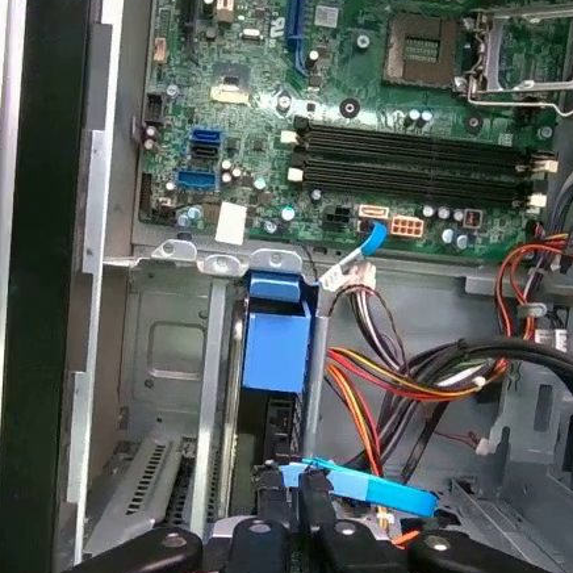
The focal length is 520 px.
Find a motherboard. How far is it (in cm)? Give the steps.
Pixel: (306, 103)
Edge pixels: (145, 91), (554, 123)
Size in the image = √((554 − 145)² + (123 − 91)²) = 410 px
True size ≈ 24.7 cm
Depth = focal length × true size ÷ size in the image = 520 × 24.7 ÷ 410 = 31.3 cm
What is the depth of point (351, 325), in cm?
33.2
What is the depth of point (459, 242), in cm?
31.1
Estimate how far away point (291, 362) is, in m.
0.18
